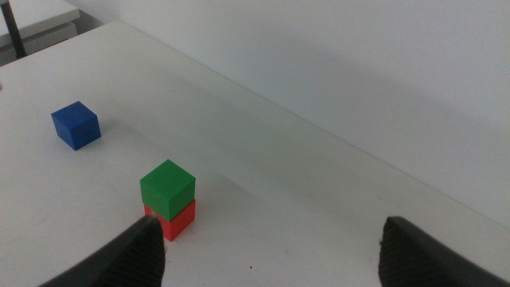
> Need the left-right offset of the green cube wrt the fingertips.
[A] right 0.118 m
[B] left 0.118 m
[B] left 0.118 m
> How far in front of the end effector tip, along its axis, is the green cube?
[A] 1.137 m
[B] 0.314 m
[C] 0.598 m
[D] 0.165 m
[B] 0.314 m
